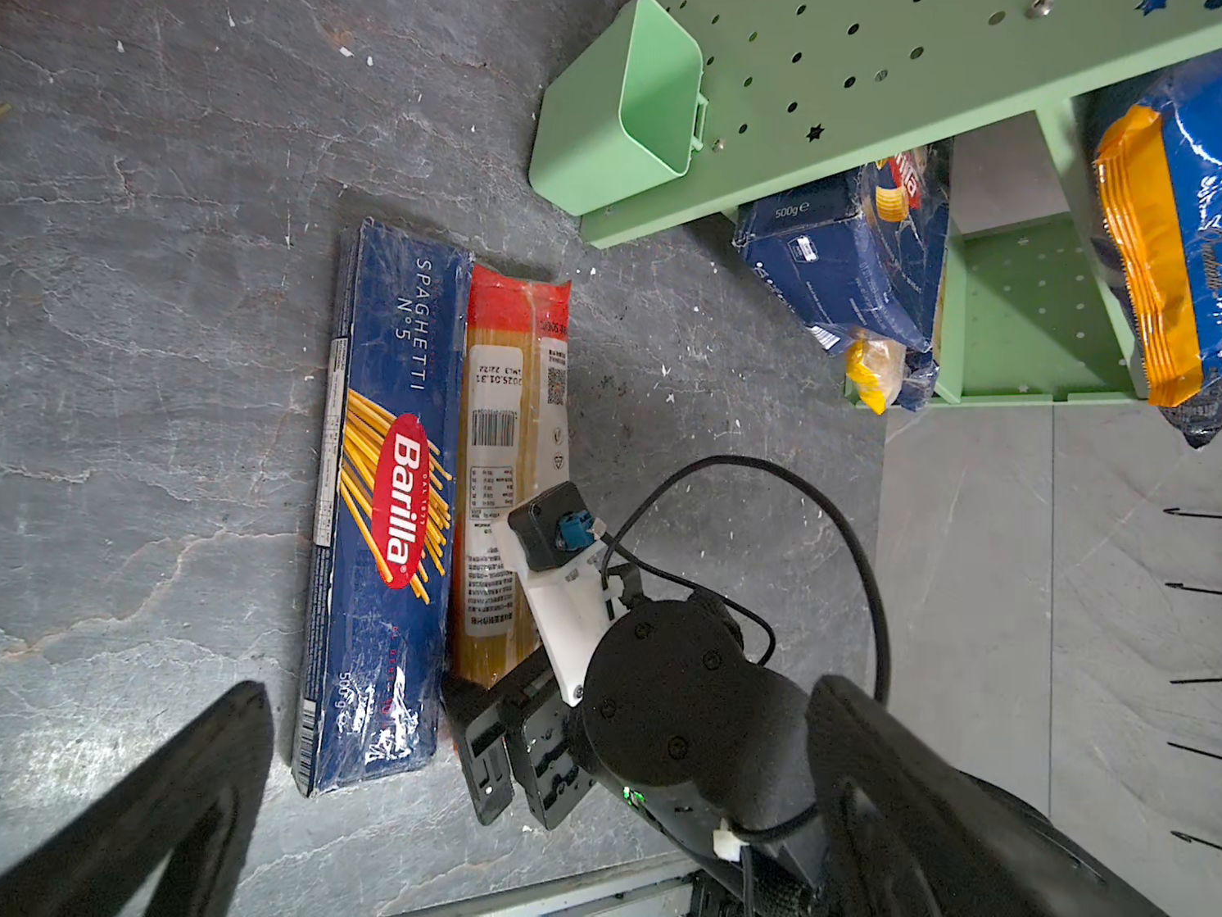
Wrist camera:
**need width of the long blue Barilla spaghetti box seen at (382, 512)**
about 7.1 cm

**For the log: distance between the long blue Barilla spaghetti box seen at (382, 512) and the red spaghetti bag seen at (515, 410)?**
about 10.2 cm

**Quick one: depth of the red spaghetti bag seen at (515, 410)?**
about 34.4 cm

